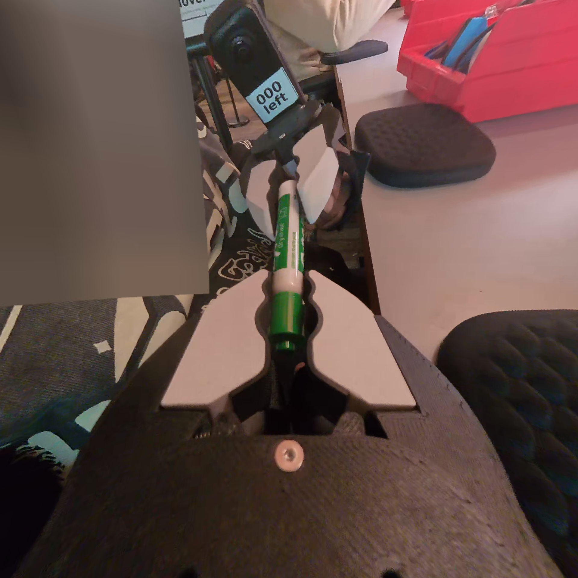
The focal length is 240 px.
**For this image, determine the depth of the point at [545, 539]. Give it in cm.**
About 8.5 centimeters from the camera.

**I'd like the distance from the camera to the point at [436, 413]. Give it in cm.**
Maybe 6.2 centimeters.

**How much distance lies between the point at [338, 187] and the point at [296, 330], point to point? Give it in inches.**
Around 6.0 inches, point to point.

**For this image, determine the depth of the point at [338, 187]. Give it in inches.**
I'd estimate 8.3 inches.

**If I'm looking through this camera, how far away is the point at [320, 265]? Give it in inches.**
I'd say 8.4 inches.

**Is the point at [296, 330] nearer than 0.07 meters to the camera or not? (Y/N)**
N

